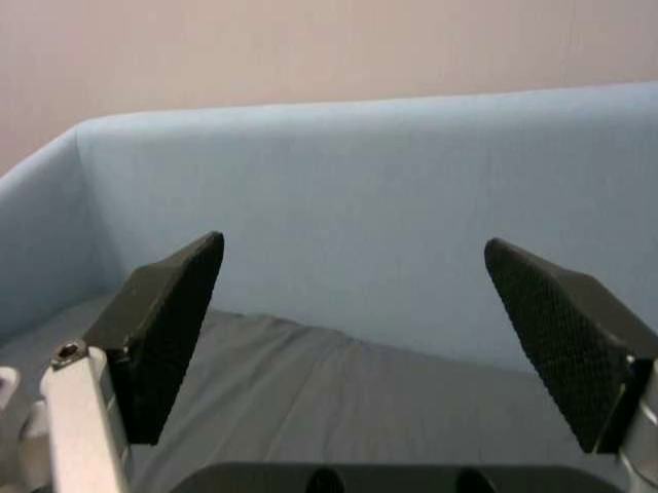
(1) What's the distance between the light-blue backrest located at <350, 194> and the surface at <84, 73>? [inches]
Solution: Approx. 34.5 inches.
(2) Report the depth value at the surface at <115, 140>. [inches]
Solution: Approx. 33.1 inches.
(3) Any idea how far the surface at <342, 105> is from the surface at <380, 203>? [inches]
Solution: Approx. 6.4 inches.
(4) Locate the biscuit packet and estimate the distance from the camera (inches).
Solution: Not in this picture.
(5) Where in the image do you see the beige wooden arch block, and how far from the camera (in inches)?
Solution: No beige wooden arch block in this image.
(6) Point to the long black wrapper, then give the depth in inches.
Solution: Not visible.
